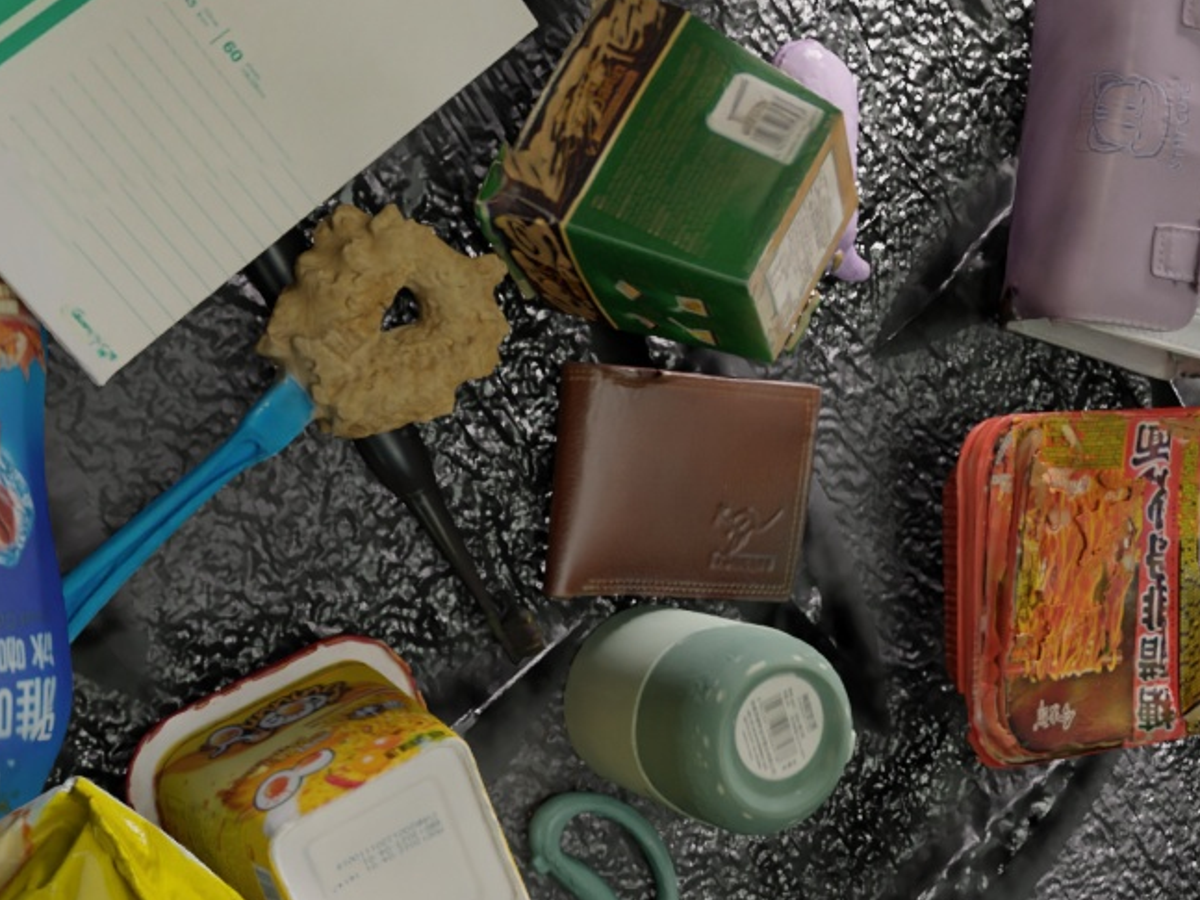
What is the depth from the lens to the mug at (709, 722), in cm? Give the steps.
Edges: (565, 722), (854, 722)
Physical size parallel to the image plane ≈ 12.1 cm
Size in the image = 854 − 565 = 289 px
Focal length ≈ 1700 px
Depth = focal length × physical size ÷ size in the image = 1700 × 12.1 ÷ 289 = 71.2 cm
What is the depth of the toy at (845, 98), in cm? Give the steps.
Edges: (801, 38), (868, 278)
Physical size parallel to the image plane ≈ 11.0 cm
Size in the image = √((868 − 801)² + (278 − 38)²) = 249 px
Depth = focal length × physical size ÷ size in the image = 1700 × 11.0 ÷ 249 = 75.1 cm
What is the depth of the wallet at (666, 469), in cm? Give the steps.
Edges: (553, 483), (810, 483)
Physical size parallel to the image plane ≈ 11.1 cm
Size in the image = 810 − 553 = 257 px
Depth = focal length × physical size ÷ size in the image = 1700 × 11.1 ÷ 257 = 73.4 cm
